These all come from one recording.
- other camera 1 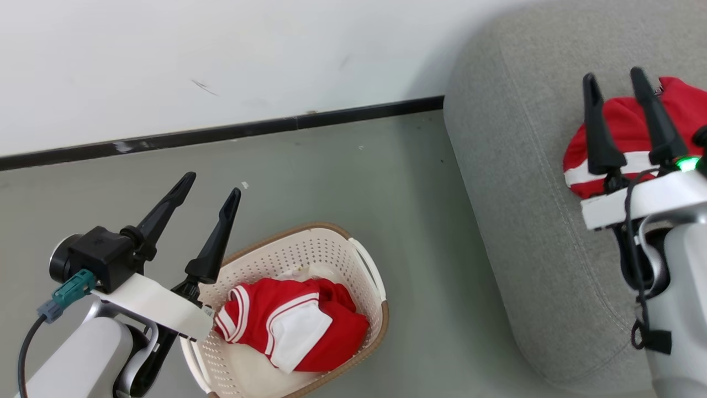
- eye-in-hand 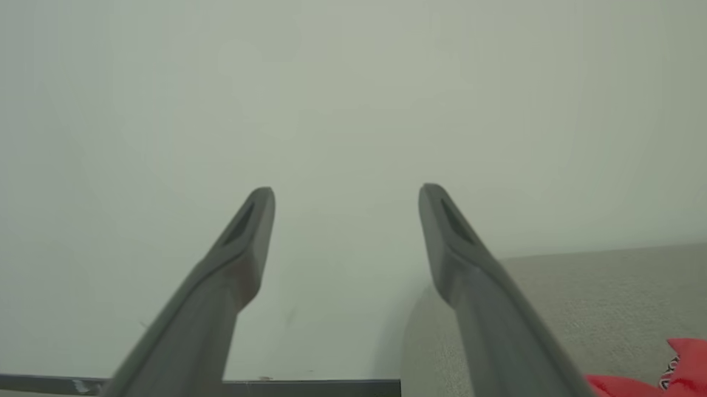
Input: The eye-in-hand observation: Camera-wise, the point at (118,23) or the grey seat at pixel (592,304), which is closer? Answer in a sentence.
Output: Out of the point at (118,23) and the grey seat at pixel (592,304), closest to the camera is the grey seat at pixel (592,304).
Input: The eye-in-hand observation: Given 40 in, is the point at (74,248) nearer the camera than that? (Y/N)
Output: Y.
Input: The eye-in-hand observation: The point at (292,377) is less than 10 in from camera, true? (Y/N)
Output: N.
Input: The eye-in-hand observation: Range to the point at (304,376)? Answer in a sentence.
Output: The z-distance from the camera to the point at (304,376) is 25.9 in.
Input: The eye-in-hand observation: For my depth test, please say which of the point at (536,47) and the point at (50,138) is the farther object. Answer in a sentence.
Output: Between the point at (50,138) and the point at (536,47), the one that lies farther from the camera is the point at (50,138).
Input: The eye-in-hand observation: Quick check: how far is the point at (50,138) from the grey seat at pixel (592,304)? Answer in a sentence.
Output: The distance separating the point at (50,138) and the grey seat at pixel (592,304) is roughly 26.9 in.
